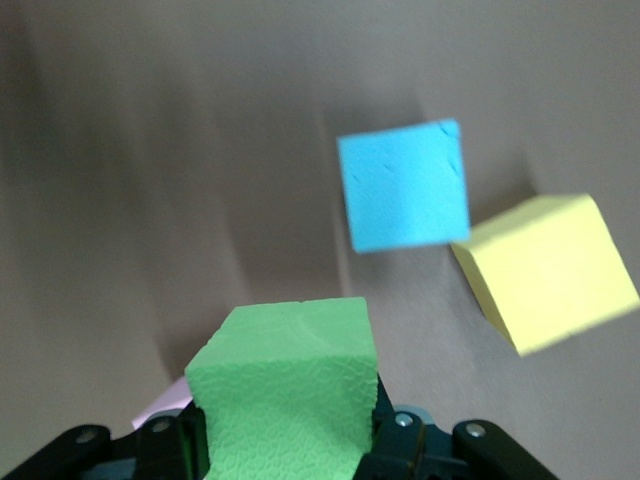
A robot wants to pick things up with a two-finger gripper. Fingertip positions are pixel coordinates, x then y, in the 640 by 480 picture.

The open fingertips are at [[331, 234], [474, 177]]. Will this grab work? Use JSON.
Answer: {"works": true}

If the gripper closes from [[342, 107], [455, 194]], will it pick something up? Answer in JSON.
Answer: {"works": false, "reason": "finger_hits_object"}

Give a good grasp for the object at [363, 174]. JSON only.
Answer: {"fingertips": [[329, 199], [471, 178]]}

